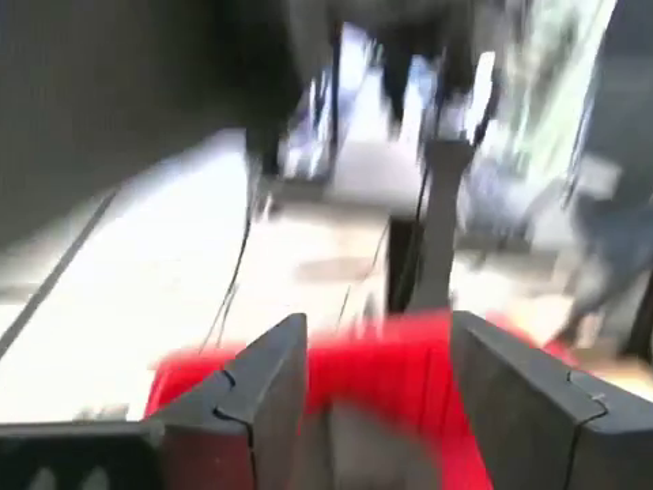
### am i right that pixel 476,37 is further from camera than pixel 275,185
(yes/no)
No

### Checking: how far is pixel 551,421 from my camera right now? In m, please.
0.064 m

### Looking at this photo, is pixel 504,406 or pixel 354,172 farther from where the picture was taken?
Pixel 354,172

